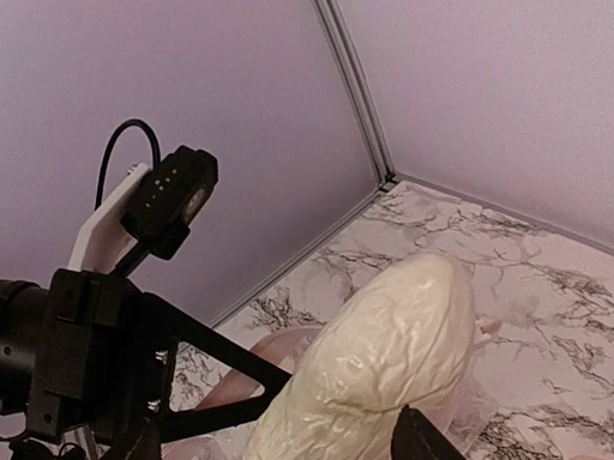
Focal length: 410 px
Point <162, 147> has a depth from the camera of 579 millimeters.
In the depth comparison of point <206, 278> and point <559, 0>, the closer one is point <559, 0>.
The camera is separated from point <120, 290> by 136 millimeters.
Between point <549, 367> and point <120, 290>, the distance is 440 millimeters.
